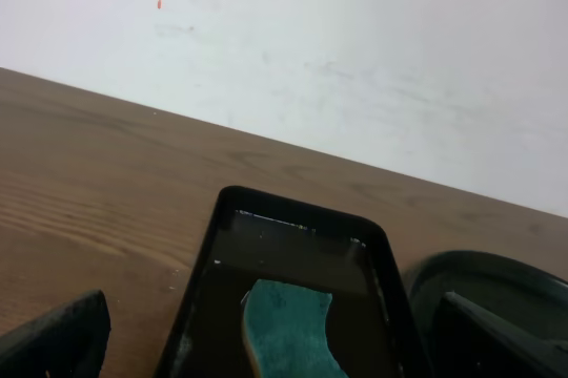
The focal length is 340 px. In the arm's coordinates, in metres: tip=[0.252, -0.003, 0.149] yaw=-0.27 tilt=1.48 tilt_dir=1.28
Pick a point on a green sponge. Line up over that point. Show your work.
Green sponge: at (286, 308)
Spot straight below the gripper: below the picture
Error right in the picture ≈ 0.048 m
Error up in the picture ≈ 0.114 m
Picture right, in the arm's axes = (cos(yaw), sin(yaw)) = (cos(-0.27), sin(-0.27)) = (0.964, -0.267)
Picture up, in the arm's axes = (-sin(yaw), cos(yaw)) = (0.267, 0.964)
Move = error right × picture right + error up × picture up = 0.048 × (0.964, -0.267) + 0.114 × (0.267, 0.964) = (0.077, 0.097) m
Target = tip + move = (0.252, -0.003) + (0.077, 0.097) = (0.329, 0.094) m
Distance to move = √(0.077² + 0.097²) = 0.124 m
Lined up before moving (within 0.02 m)? 0.124 ≥ 0.02, so no
